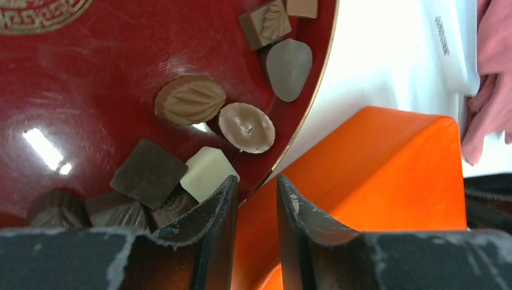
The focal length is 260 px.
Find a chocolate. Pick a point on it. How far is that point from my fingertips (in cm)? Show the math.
Where the fingertips would meet: at (256, 178), depth ≈ 14.9 cm
Chocolate: at (146, 178), depth ≈ 13.1 cm
Forward = object depth - fingertip depth = 13.1 - 14.9 = -1.8 cm
Right of the fingertips ≈ -5.5 cm
Down from the fingertips ≈ -0.2 cm
Straight-line distance = √(forward² + right² + down²) = √((-1.8)² + (-5.5)² + (-0.2)²) = 5.8 cm
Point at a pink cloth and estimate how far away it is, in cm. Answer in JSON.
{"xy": [489, 106], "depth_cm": 28.0}
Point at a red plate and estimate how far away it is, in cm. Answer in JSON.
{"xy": [93, 52], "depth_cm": 11.8}
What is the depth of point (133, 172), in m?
0.128
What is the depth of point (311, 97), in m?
0.150
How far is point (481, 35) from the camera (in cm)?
25.3
